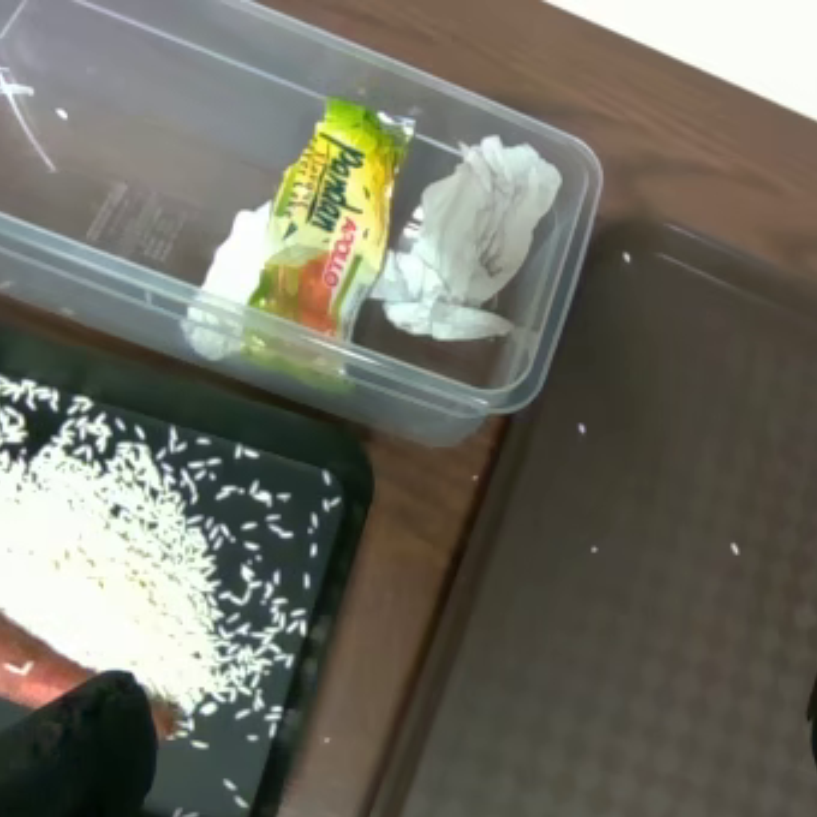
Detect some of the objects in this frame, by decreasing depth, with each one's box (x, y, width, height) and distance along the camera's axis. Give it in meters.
- yellow candy wrapper: [250, 99, 163, 240]; 0.354 m
- crumpled white tissue: [372, 137, 190, 204]; 0.353 m
- crumpled white tissue: [183, 202, 89, 158]; 0.350 m

